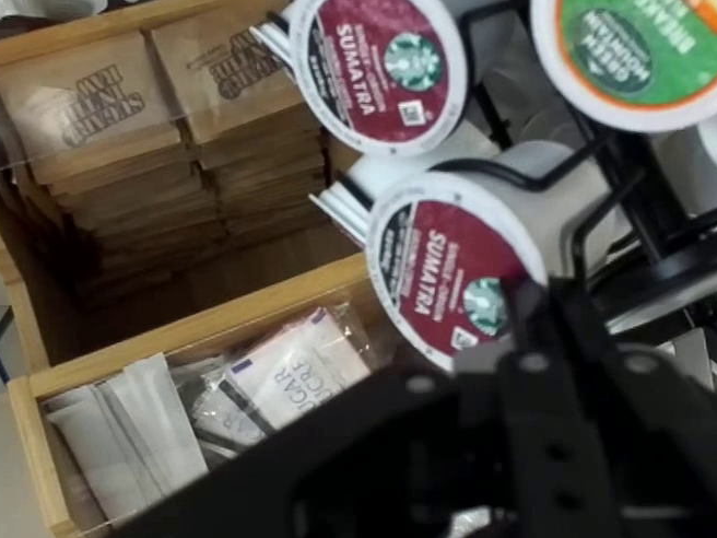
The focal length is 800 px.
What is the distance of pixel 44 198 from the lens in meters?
0.358

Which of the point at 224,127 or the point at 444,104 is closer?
the point at 444,104

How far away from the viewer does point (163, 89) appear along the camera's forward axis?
1.132ft

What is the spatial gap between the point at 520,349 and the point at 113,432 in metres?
0.214

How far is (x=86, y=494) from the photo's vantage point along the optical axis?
305 mm

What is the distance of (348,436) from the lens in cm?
10.7

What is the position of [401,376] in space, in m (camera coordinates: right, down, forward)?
(0.007, 0.016, 0.120)

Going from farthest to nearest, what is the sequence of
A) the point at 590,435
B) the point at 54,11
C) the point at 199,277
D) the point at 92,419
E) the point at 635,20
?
the point at 199,277 → the point at 54,11 → the point at 92,419 → the point at 635,20 → the point at 590,435

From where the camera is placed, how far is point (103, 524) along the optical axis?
304 mm

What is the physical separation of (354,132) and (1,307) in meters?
0.729

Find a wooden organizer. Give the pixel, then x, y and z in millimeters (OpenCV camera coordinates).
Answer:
[186, 332], at (-63, 24, 301)

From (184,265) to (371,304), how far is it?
177 millimetres

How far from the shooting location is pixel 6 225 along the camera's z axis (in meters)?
0.342

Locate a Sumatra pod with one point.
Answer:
(436, 261)

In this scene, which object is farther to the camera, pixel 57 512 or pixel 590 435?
pixel 57 512

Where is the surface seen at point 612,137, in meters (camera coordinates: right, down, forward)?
(0.062, -0.032, 0.191)

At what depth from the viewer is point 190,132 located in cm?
35.5

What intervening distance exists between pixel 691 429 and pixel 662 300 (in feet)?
0.358

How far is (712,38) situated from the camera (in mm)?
150
